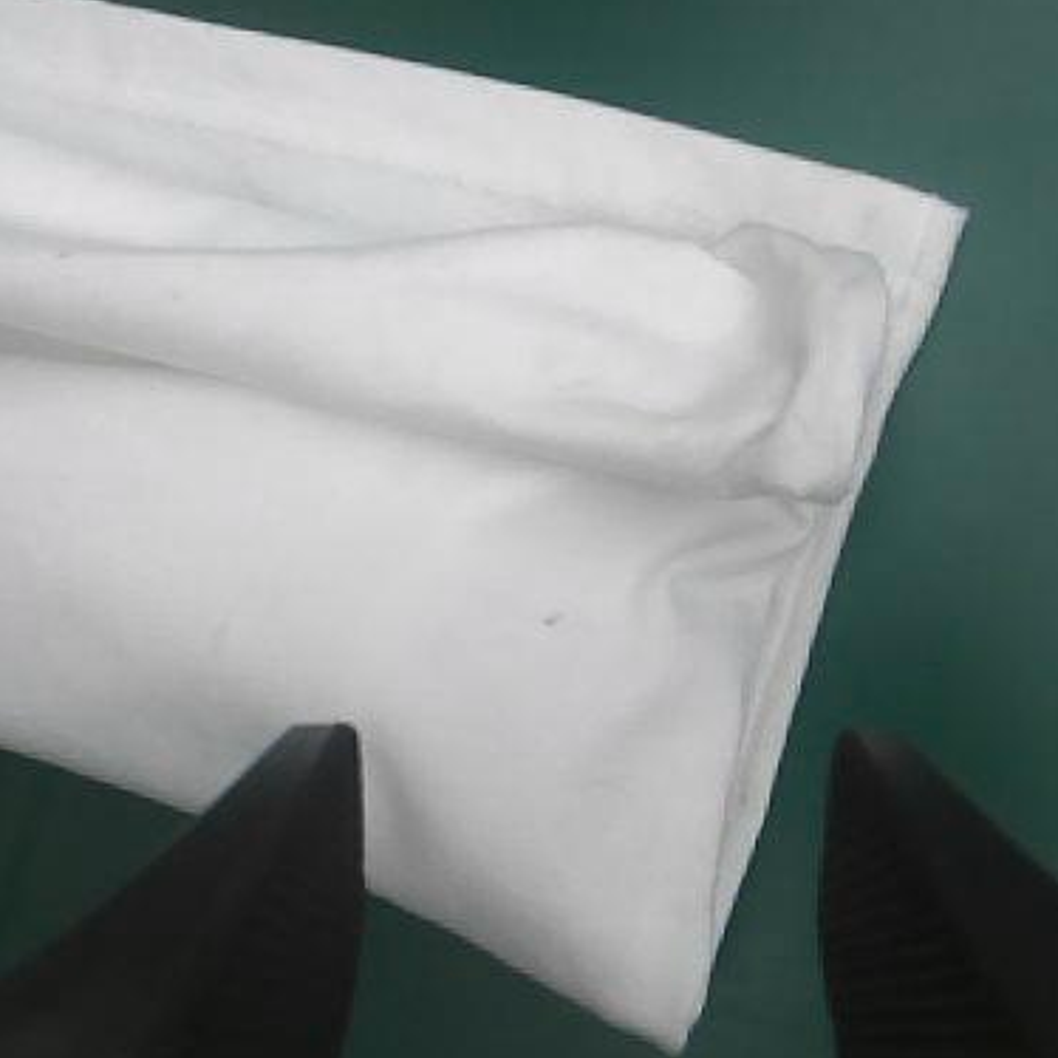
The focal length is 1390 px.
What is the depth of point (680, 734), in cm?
22.3
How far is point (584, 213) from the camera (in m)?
0.261
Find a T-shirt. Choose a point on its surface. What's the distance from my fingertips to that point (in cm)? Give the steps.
Where the fingertips would meet: at (592, 827), depth ≈ 12.2 cm
T-shirt: at (244, 499), depth ≈ 25.1 cm
Forward = object depth - fingertip depth = 25.1 - 12.2 = 12.9 cm
Right of the fingertips ≈ -6.1 cm
Down from the fingertips ≈ -2.5 cm
Total distance = sqrt(forward^2 + right^2 + down^2) = sqrt(12.9^2 + (-6.1)^2 + (-2.5)^2) = 14.5 cm
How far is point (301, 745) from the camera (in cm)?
11.3
